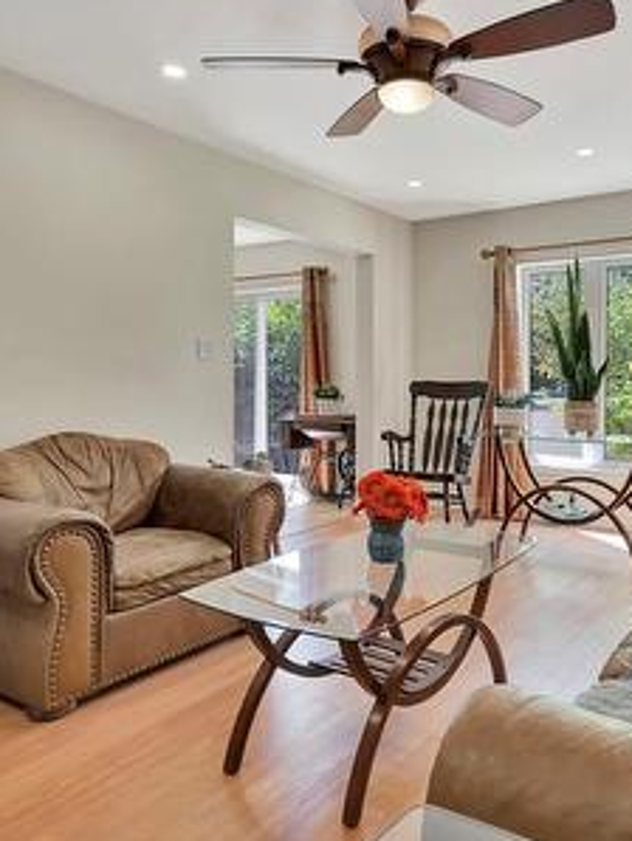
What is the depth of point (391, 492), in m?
2.20
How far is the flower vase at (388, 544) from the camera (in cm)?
228.7
